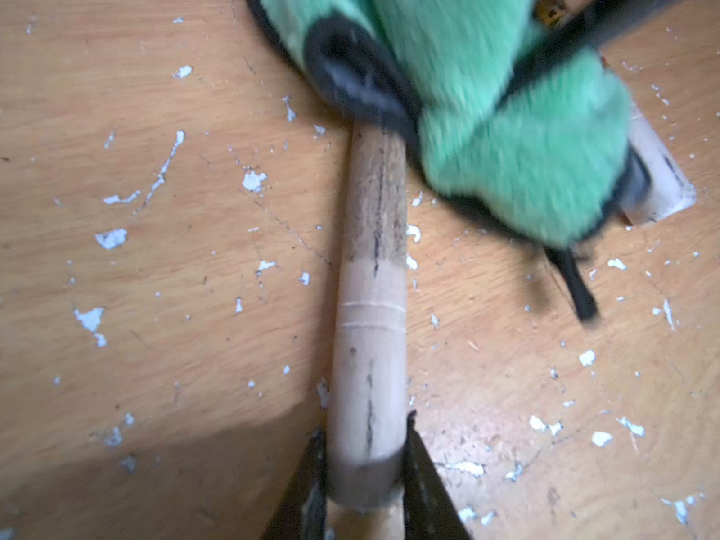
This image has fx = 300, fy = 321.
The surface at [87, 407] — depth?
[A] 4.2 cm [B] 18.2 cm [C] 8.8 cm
C
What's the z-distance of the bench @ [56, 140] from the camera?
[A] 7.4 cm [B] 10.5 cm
B
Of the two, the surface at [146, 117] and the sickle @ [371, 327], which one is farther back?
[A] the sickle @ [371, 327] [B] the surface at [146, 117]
B
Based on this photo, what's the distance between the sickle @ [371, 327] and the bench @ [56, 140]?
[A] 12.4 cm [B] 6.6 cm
A
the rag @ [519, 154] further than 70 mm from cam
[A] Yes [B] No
A
